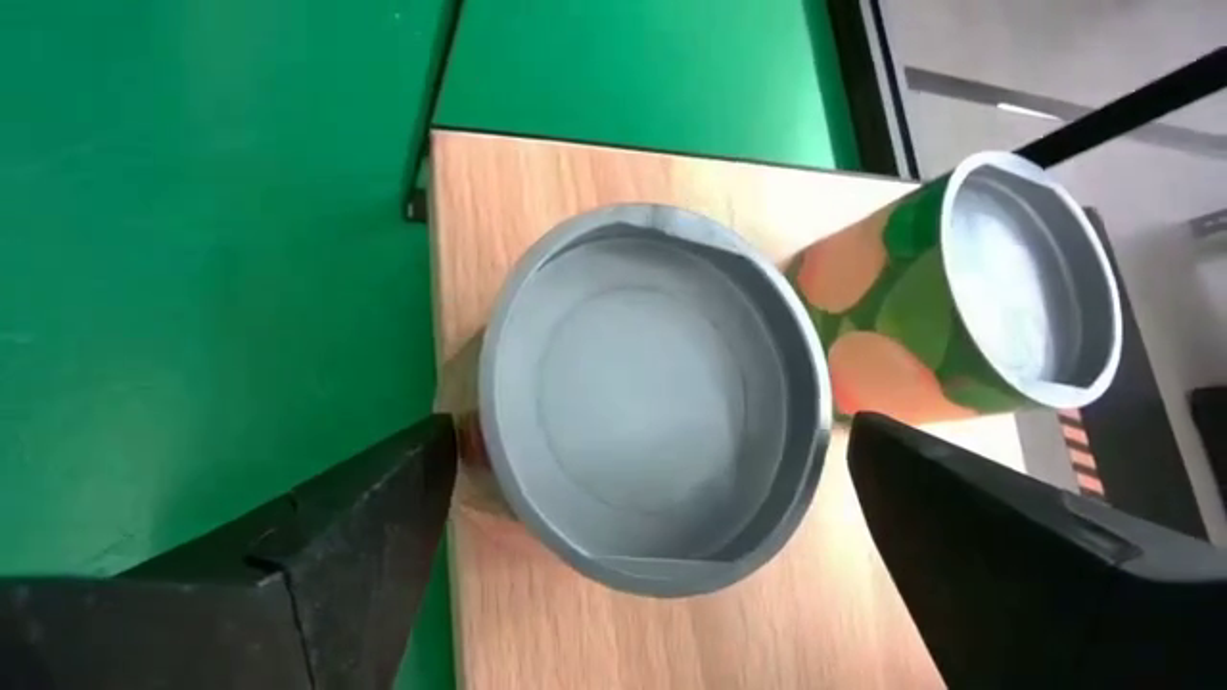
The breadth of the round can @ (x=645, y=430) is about 5.8 centimeters.
